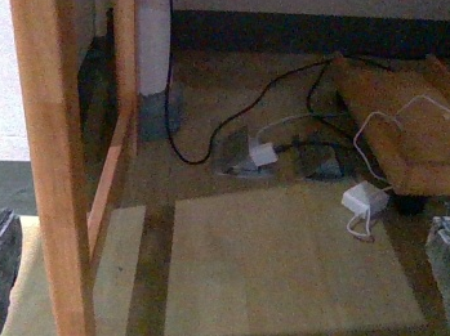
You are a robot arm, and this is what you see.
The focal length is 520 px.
* **direct distance the wheeled wooden stand seen at <437, 137>–the spot at <7, 280>:** 0.99 metres
* **the white adapter seen at <363, 198> camera range:** 0.96 metres
* **the white adapter seen at <363, 198> to the spot at <410, 247> straight line:** 0.12 metres
* **closest to lens, the spot at <7, 280> or the spot at <294, 180>:** the spot at <7, 280>
* **the wheeled wooden stand seen at <437, 137> distance to camera:** 0.99 metres
* **the spot at <383, 111> distance from lens:** 1.04 metres
* **the spot at <187, 232> distance from lens:** 0.88 metres
* **the spot at <20, 27> depth:** 0.35 metres
